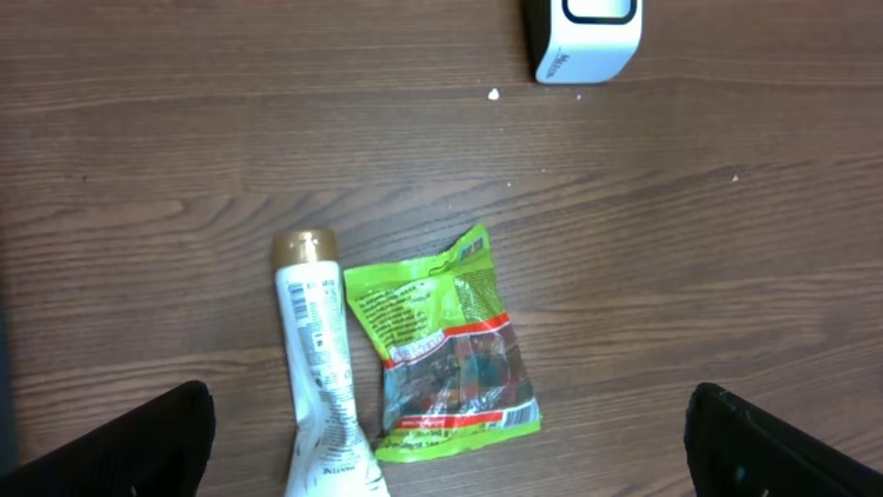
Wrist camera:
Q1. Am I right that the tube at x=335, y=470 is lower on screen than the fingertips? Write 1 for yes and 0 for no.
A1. 1

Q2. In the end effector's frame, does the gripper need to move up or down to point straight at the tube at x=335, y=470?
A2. down

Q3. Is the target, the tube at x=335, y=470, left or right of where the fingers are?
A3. left

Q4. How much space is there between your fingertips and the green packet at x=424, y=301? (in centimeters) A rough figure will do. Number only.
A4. 24

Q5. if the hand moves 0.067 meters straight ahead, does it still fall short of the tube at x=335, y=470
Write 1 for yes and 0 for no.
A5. 1

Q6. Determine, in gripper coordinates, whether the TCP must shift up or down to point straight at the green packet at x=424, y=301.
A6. down

